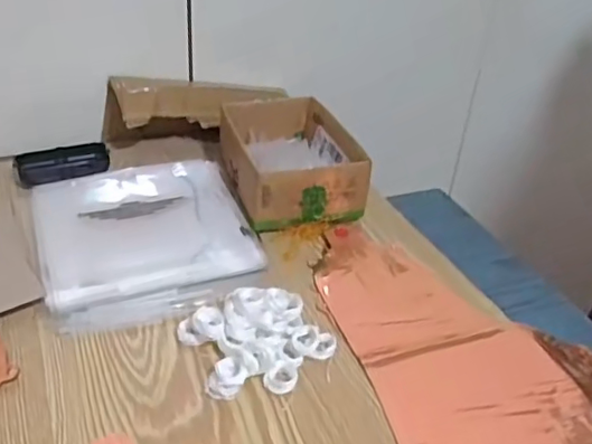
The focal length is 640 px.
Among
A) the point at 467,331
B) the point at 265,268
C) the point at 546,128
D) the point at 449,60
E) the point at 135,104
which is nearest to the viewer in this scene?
the point at 467,331

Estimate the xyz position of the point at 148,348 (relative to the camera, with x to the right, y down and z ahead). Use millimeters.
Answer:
(-126, 108, 535)

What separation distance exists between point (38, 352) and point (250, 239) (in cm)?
23.8

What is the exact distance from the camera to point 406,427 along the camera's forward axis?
0.488 metres

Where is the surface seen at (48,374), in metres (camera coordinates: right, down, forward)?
(-0.200, 0.124, 0.496)

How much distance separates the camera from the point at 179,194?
0.704 metres

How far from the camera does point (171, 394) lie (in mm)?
494

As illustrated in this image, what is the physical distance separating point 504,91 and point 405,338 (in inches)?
38.50

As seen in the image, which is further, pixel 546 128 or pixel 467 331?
pixel 546 128

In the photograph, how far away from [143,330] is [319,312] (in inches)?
6.23

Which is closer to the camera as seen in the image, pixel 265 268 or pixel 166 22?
pixel 265 268

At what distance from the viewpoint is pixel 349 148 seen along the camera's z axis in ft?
2.379

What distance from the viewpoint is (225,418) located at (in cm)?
48.0

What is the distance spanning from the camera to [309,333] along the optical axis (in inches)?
21.35

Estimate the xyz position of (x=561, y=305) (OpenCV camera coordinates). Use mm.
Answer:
(261, 83, 674)

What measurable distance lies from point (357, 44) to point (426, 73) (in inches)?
5.11

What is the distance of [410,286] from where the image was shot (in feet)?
2.008

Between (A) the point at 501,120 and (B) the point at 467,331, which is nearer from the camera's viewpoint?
(B) the point at 467,331

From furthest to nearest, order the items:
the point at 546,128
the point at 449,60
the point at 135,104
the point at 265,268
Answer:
1. the point at 546,128
2. the point at 449,60
3. the point at 135,104
4. the point at 265,268

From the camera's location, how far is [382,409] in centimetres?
50.1

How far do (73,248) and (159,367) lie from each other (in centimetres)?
18.0

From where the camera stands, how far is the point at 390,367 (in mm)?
532

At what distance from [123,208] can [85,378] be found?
0.234 meters
